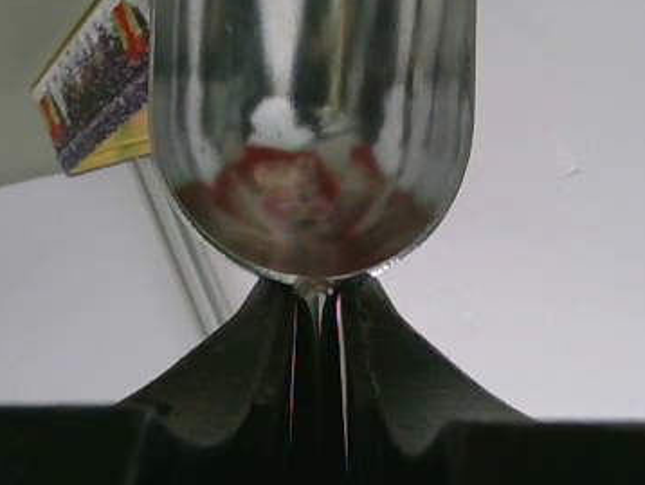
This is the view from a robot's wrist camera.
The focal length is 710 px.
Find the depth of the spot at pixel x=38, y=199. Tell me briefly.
The spot at pixel x=38, y=199 sits about 67cm away.
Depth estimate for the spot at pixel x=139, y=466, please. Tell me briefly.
4cm, roughly.
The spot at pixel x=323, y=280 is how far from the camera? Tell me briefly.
12cm, roughly.
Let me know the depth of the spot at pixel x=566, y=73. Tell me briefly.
About 45cm from the camera.
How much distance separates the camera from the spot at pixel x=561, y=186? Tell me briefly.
Roughly 48cm.
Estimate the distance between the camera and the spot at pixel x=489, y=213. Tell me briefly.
Maybe 53cm.
